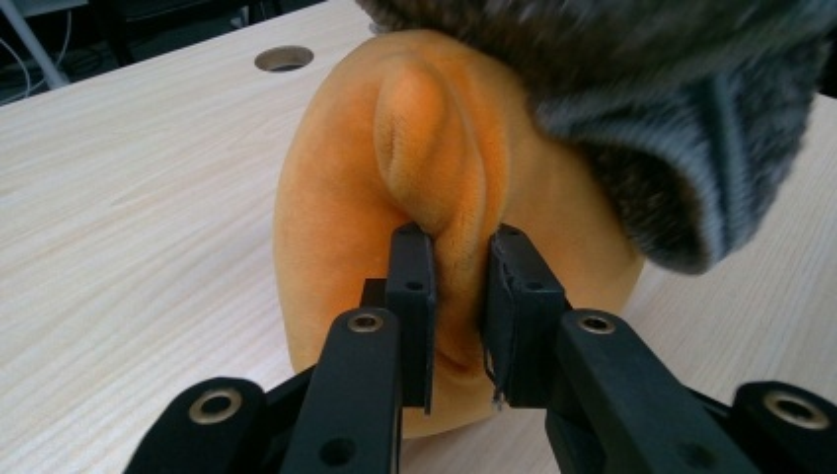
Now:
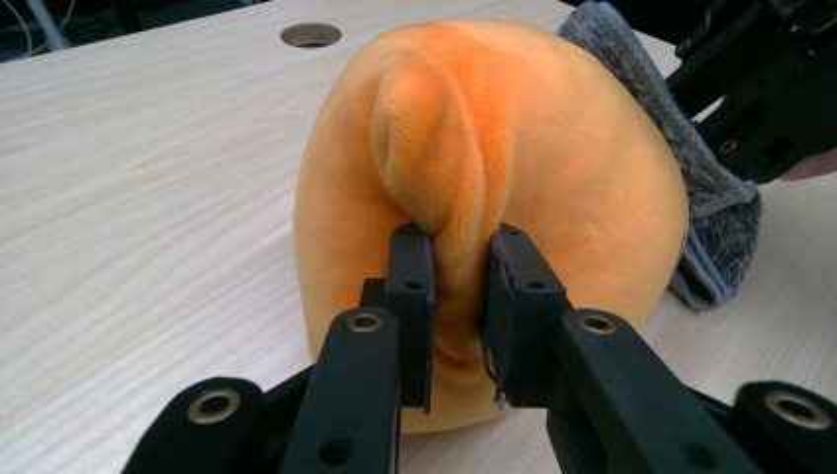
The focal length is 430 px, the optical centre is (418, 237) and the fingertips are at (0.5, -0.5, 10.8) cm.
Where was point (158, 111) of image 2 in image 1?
[138, 146]
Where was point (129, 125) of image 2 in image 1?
[109, 161]
